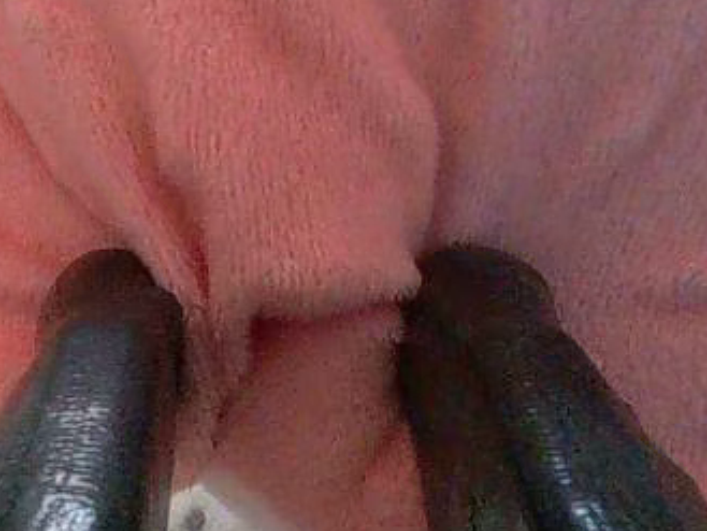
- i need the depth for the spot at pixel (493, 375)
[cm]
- 7.4 cm
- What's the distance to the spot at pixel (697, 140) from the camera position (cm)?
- 9.2 cm
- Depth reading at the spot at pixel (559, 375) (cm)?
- 7.3 cm
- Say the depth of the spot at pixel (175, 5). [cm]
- 7.7 cm
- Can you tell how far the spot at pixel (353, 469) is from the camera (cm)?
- 9.6 cm
